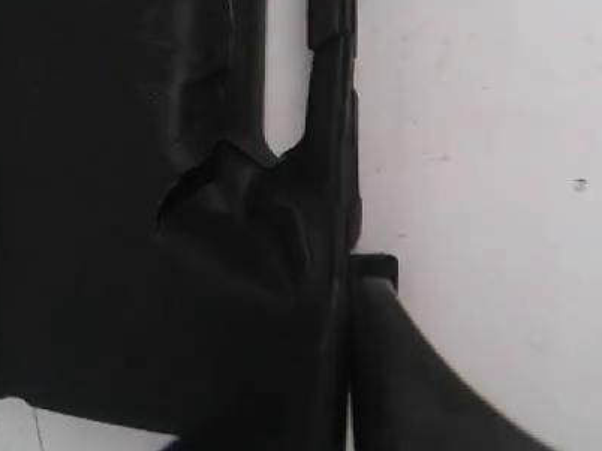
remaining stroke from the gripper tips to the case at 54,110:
0.138 m
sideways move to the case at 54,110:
Left by 0.094 m
